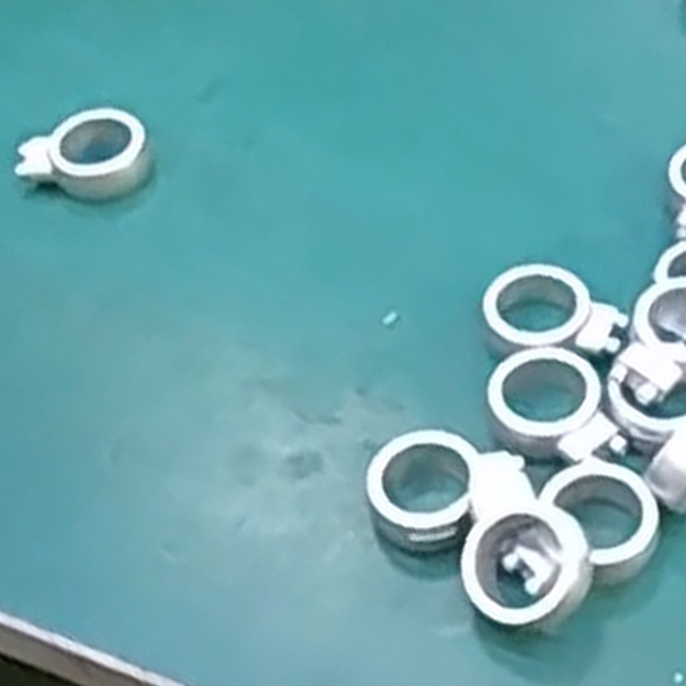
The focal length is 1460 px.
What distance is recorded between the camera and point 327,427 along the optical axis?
341 millimetres

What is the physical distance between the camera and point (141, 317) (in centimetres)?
37.2

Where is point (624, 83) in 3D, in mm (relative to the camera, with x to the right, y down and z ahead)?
(80, -74, 412)

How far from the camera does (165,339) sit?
0.364 meters

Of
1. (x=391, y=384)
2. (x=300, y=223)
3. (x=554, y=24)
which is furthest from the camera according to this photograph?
(x=554, y=24)

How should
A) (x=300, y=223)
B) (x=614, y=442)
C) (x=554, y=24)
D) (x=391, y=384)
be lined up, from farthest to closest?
(x=554, y=24)
(x=300, y=223)
(x=391, y=384)
(x=614, y=442)

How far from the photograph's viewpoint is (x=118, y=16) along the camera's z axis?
1.491ft

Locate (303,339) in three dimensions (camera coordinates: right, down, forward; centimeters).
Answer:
(-0.9, -0.1, 36.1)

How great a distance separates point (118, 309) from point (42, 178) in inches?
2.02

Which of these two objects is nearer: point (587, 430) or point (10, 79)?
point (587, 430)

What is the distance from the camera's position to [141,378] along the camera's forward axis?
1.163 ft

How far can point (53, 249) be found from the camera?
1.288 ft

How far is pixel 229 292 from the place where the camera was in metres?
0.374

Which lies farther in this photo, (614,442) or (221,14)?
(221,14)

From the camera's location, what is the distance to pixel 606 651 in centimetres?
29.4

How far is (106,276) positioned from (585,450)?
0.138m

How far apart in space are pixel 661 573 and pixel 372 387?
0.085 meters

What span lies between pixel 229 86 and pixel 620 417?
168 millimetres

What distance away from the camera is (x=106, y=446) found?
340mm

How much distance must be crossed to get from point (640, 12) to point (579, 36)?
20 mm

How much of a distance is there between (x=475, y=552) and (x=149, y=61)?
20.4cm

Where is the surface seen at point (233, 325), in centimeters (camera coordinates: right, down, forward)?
(-2.7, -0.4, 36.6)
